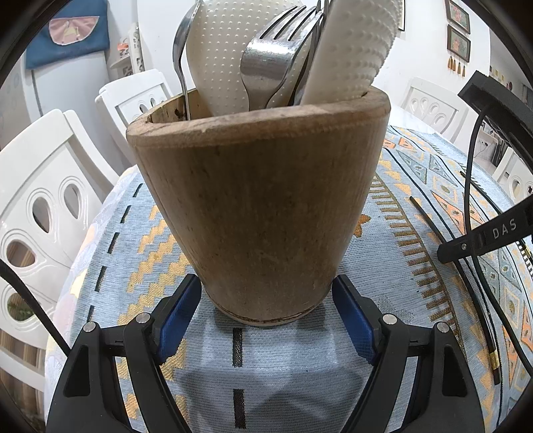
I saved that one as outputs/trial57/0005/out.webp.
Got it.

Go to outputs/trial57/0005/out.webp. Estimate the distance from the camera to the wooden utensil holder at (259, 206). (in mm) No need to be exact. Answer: 49
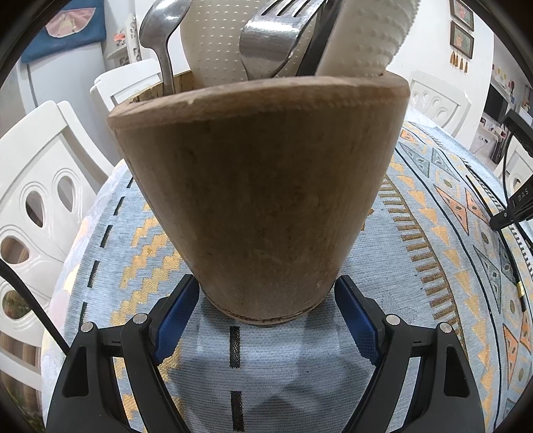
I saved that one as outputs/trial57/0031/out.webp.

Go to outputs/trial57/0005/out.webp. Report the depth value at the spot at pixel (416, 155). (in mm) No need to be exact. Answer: 270
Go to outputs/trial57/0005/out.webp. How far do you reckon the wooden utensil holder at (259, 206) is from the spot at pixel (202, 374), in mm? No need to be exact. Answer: 114
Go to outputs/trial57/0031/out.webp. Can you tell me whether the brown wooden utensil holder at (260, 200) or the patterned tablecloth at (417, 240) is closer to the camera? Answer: brown wooden utensil holder
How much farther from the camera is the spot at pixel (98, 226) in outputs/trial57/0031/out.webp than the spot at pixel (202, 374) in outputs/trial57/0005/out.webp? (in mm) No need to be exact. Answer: 67
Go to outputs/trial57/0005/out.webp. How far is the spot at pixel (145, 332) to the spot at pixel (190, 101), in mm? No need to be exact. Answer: 108
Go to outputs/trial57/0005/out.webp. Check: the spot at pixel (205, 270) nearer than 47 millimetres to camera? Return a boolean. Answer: false
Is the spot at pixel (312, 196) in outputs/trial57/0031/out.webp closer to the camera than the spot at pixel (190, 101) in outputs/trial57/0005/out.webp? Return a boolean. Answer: true
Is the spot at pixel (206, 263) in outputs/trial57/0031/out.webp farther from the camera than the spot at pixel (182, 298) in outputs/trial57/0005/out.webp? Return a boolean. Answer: false
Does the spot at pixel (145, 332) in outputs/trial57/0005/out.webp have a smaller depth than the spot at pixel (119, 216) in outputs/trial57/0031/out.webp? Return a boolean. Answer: true
